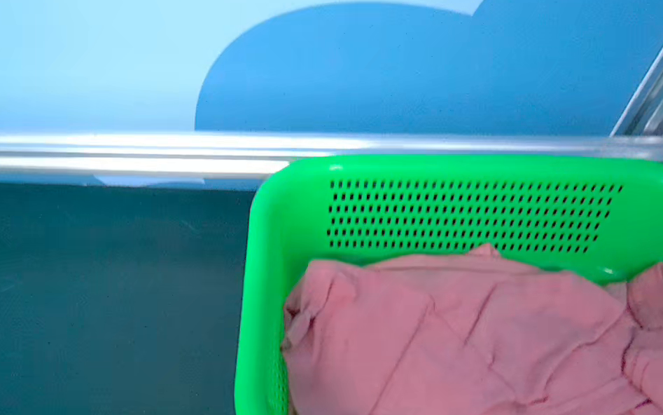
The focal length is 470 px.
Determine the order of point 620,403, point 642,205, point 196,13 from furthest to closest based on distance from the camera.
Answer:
point 642,205 → point 196,13 → point 620,403

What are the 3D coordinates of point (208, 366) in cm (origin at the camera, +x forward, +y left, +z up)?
(37.2, 10.3, -12.4)

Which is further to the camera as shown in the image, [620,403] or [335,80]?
[335,80]

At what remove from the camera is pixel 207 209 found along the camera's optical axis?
1.616 ft

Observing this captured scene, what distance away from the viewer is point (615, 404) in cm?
36.2

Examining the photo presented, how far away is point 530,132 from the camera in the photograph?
1.644 feet

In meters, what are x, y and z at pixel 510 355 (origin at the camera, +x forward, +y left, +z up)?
(0.379, -0.132, -0.108)

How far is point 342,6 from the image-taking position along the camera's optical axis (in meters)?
0.41

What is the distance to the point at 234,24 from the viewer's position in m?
0.41

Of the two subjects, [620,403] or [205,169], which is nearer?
[620,403]

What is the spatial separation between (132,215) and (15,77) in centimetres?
16.6

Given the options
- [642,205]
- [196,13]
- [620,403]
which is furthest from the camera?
[642,205]

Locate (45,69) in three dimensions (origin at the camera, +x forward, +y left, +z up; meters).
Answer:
(0.426, 0.274, 0.124)

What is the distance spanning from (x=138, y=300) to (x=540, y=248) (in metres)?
0.37

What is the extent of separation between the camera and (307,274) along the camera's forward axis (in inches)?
15.22

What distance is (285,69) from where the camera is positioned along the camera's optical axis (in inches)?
17.43

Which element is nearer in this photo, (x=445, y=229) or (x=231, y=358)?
(x=231, y=358)

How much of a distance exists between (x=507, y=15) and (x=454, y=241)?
0.17 metres

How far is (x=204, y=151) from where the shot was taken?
0.45 meters

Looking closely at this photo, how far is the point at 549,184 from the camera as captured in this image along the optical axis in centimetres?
43.2

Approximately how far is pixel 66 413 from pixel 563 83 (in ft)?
1.63

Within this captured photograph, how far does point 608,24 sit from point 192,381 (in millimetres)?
427

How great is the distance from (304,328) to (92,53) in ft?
0.99
